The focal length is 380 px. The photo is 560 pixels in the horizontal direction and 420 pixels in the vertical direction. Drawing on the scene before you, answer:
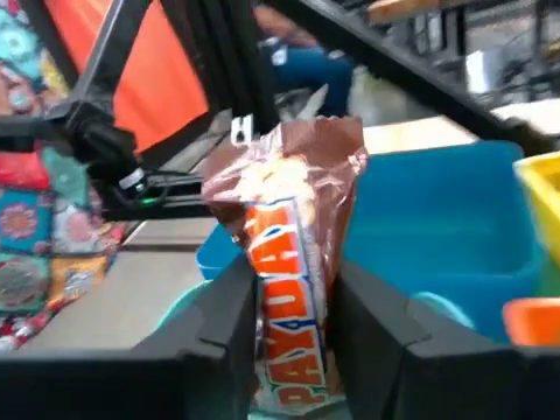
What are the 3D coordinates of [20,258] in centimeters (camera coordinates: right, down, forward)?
(-124.0, 23.1, 170.3)

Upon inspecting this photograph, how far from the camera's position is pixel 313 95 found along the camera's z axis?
2118 millimetres

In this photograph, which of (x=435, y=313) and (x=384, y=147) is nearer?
(x=435, y=313)

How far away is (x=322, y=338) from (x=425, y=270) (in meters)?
0.207

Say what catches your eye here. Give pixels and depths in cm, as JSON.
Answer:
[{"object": "brown candy bar", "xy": [288, 252], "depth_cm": 8.4}]

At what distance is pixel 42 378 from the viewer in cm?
3.2

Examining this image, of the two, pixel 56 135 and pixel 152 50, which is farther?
pixel 152 50

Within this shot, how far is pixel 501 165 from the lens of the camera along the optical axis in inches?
10.25

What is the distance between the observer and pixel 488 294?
0.172 m

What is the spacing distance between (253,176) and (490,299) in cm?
13.6

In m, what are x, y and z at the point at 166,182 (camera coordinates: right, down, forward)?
(-0.154, -0.037, 0.502)

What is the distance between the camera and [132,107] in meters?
2.507

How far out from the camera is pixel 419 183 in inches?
11.68

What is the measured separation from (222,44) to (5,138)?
270 millimetres

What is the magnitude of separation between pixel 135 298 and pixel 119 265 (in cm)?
38.0

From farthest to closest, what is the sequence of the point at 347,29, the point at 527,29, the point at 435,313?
the point at 527,29 → the point at 347,29 → the point at 435,313

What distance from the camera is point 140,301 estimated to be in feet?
5.460

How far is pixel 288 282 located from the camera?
0.085m
